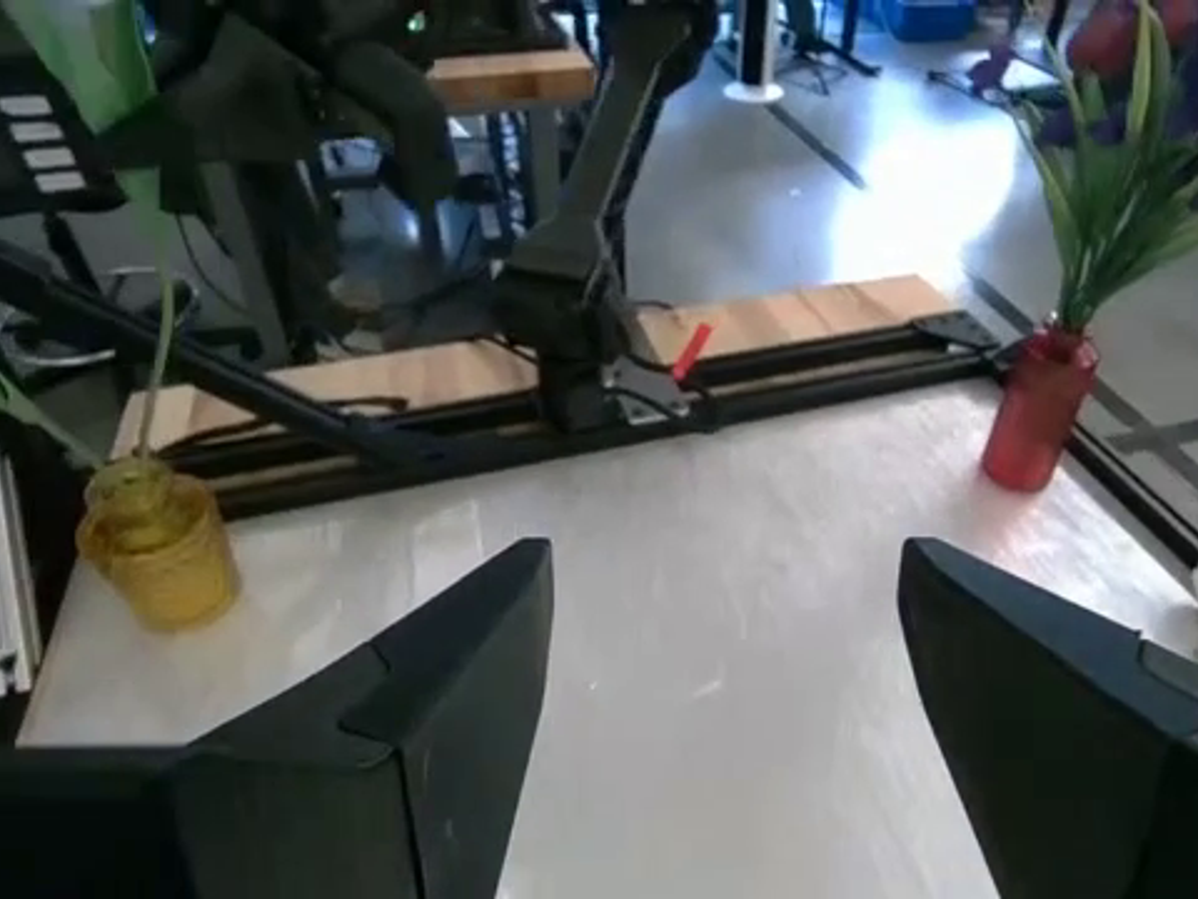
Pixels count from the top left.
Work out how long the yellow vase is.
Taking its longest dimension, the yellow vase measures about 11cm.

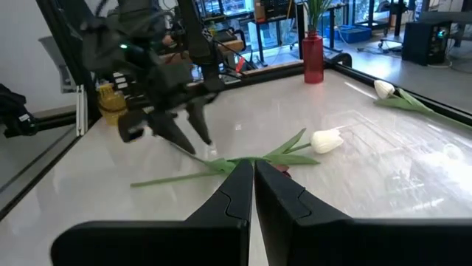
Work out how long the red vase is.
Taking its longest dimension, the red vase measures about 13cm.

